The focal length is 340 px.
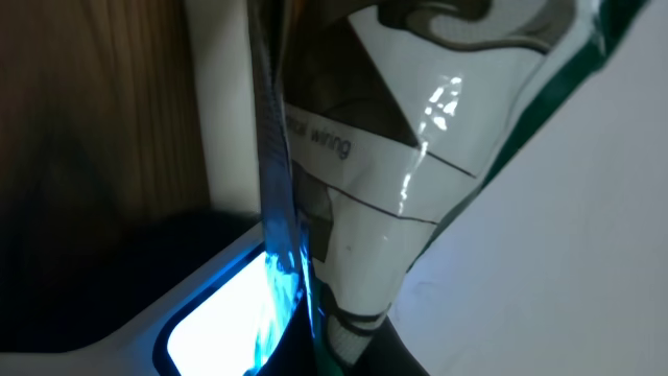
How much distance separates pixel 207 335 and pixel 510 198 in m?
0.192

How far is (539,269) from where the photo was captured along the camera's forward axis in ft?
0.723

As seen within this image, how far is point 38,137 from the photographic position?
0.489 feet

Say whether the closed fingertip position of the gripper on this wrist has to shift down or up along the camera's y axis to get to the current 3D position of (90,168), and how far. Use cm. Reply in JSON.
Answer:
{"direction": "up", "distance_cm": 4.4}

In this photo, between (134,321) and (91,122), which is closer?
(134,321)

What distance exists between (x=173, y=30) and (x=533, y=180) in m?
0.251

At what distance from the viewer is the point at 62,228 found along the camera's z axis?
0.528 feet

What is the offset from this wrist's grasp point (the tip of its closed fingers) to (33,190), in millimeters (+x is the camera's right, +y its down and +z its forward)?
(-132, -33, 54)

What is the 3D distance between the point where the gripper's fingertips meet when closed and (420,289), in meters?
0.171

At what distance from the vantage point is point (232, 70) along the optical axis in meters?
0.249

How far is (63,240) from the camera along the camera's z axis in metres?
0.162

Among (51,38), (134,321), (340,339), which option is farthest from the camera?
(51,38)

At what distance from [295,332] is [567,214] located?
21.2cm

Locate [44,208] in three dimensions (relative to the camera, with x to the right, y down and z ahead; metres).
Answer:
(-0.131, 0.010, 0.153)

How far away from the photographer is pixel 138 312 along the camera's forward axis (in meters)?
0.131

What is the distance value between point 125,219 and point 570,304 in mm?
283

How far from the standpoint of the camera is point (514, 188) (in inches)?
8.38

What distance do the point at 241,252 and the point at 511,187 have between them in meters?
0.168

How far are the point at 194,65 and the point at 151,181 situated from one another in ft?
0.303

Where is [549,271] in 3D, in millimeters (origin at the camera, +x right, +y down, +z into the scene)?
(142, 55, 219)

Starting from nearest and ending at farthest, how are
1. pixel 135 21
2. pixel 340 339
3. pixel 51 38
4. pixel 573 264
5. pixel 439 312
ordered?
pixel 340 339 < pixel 51 38 < pixel 135 21 < pixel 573 264 < pixel 439 312

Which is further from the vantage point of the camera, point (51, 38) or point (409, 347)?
point (409, 347)

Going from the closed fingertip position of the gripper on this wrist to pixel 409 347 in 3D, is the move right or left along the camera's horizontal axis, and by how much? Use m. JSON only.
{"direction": "right", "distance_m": 0.061}

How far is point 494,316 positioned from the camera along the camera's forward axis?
0.235m

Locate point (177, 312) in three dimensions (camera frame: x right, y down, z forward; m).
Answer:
(-0.064, 0.053, 0.141)

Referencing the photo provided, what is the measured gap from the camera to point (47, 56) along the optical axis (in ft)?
0.496
